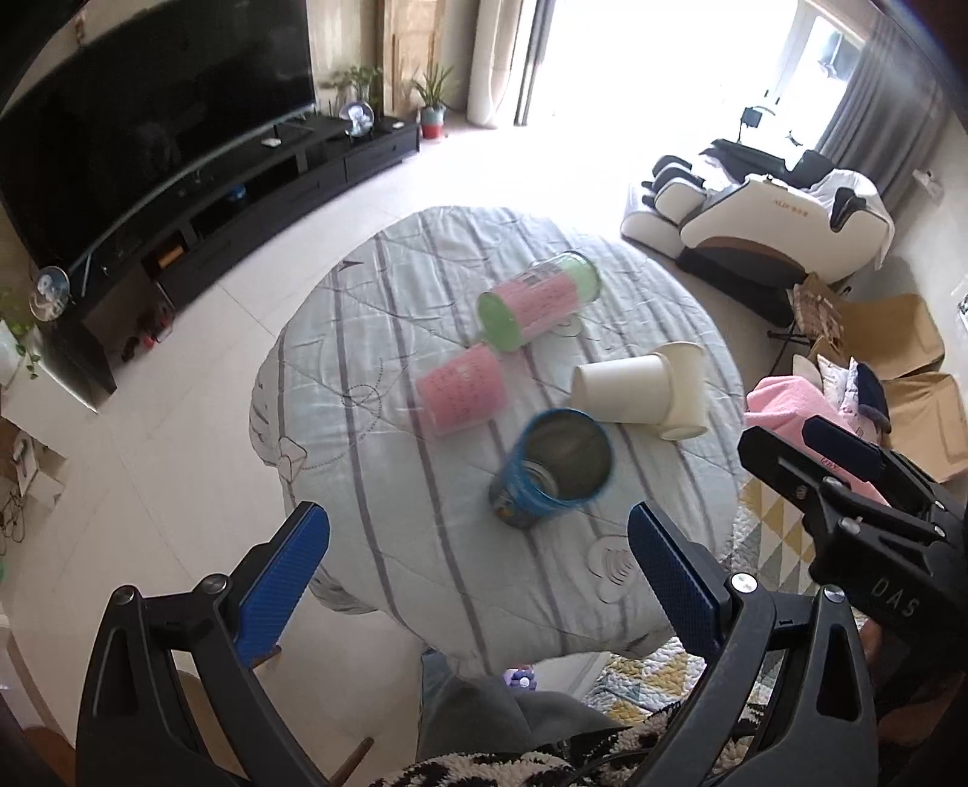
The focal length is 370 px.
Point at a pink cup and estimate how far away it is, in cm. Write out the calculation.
Position in the image: (461, 391)
Edges: (424, 410), (501, 372)
Size in the image = sqrt((501 - 424)**2 + (410 - 372)**2) = 86 px
True size ~ 6.9 cm
Depth = focal length * true size / size in the image = 370 * 6.9 / 86 = 29.7 cm
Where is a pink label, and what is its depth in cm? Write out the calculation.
Position in the image: (539, 296)
Edges: (523, 271), (556, 322)
Size in the image = sqrt((556 - 523)**2 + (322 - 271)**2) = 61 px
True size ~ 6.0 cm
Depth = focal length * true size / size in the image = 370 * 6.0 / 61 = 36.4 cm
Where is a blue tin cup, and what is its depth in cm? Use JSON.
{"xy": [556, 468], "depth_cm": 26.5}
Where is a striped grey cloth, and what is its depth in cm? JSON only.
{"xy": [418, 548], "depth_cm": 28.4}
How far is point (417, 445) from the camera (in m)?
0.325
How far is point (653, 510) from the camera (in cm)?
9.6
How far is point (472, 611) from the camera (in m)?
0.265
